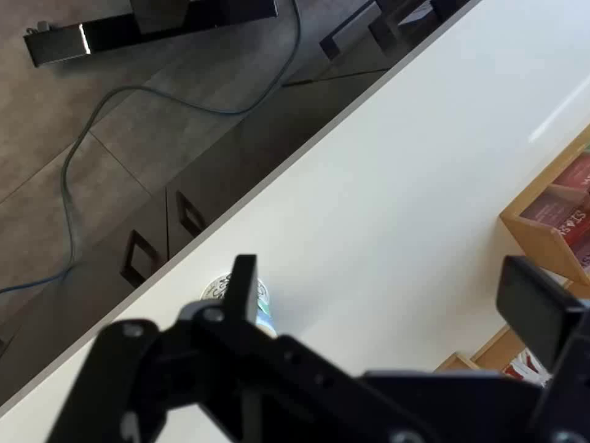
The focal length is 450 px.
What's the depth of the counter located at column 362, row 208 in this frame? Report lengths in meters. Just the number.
0.59
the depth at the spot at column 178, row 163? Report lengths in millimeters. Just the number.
1349
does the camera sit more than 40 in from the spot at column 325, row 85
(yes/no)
no
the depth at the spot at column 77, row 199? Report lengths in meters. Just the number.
1.30
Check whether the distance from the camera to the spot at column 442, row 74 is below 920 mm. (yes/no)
yes
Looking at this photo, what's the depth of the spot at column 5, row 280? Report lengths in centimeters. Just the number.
132
